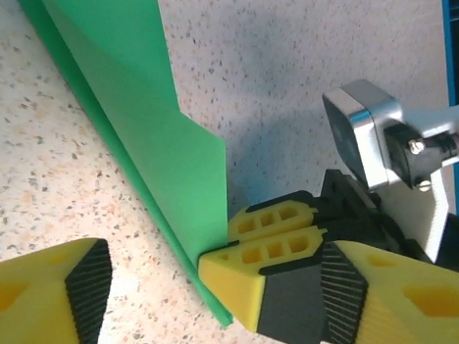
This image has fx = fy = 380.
Prompt: distance from fingertips to the green paper @ [139, 133]? Round it. Answer in a sentence.
Response: The fingertips are 9 centimeters from the green paper @ [139, 133].

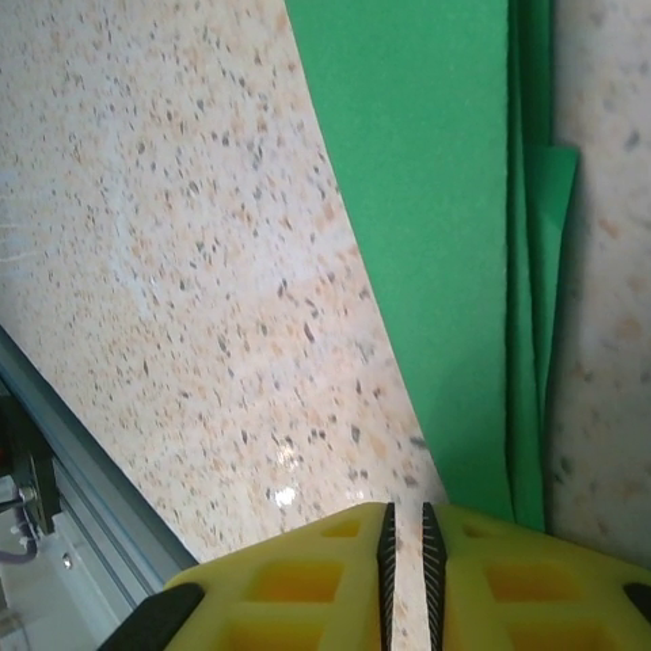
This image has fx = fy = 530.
Prompt: distance from fingertips to the green sheet @ [423, 107]? Round it. Answer in a sentence.
Response: The fingertips are 7 centimeters from the green sheet @ [423, 107].

